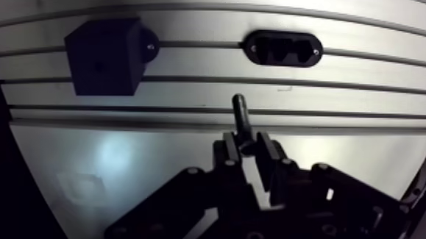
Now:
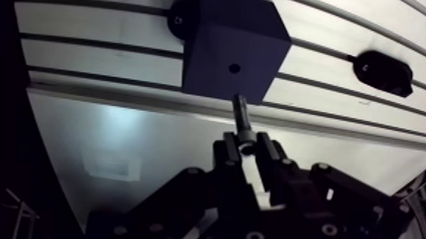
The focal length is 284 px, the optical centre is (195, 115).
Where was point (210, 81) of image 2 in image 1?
[89, 82]
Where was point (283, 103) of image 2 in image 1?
[196, 106]
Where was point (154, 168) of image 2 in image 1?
[118, 191]
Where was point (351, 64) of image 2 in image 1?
[242, 50]
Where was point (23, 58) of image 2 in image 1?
[4, 99]
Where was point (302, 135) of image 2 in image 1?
hidden
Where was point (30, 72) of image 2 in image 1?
[11, 110]
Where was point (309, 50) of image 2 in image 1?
[194, 48]
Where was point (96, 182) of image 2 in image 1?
[81, 211]
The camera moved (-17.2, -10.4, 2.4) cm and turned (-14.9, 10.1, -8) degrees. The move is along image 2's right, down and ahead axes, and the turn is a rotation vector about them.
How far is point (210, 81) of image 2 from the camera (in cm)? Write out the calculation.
In image 1: (89, 82)
Lens distortion: too large to triangulate
Estimated depth ≈ 23.7 cm
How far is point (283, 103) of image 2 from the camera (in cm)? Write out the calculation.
In image 1: (196, 106)
Lens distortion: small
With the camera's turn undone = (196, 106) rotated by (14.9, -10.1, 8) degrees = (151, 26)
Shift in x = 151 - 283 = -132 px
Pixels from centre = 151 - 195 = -44 px
Depth = (focal length × move right - pixels from centre × move ahead) / shift = (284 × (-17.2) - (-44) × 2.4) / (-132) = (-4884.8 - (-105.6)) / (-132) = -4779.2 / (-132) = 36.2 cm
